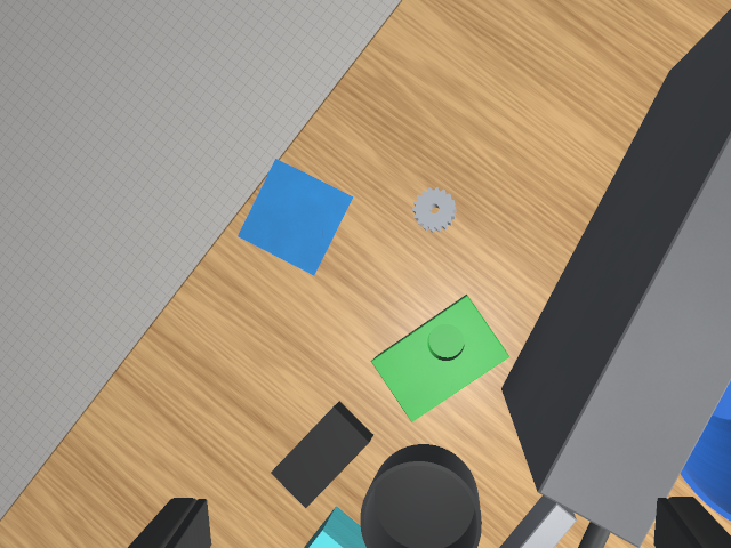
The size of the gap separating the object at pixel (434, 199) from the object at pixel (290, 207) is 4.8 cm.
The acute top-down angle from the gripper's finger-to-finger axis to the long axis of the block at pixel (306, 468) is 46 degrees.
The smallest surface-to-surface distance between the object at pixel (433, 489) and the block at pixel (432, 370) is 2.4 cm.
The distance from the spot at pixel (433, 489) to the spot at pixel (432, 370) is 9.7 cm.
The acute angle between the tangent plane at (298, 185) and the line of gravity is 90 degrees.
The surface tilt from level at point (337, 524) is 90 degrees.
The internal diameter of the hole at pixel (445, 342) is 2.5 cm.
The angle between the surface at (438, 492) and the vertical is 90 degrees.
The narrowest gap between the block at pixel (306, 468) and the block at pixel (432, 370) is 3.7 cm.
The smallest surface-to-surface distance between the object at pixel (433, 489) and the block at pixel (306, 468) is 1.9 cm.
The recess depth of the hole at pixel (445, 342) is 1.5 cm.
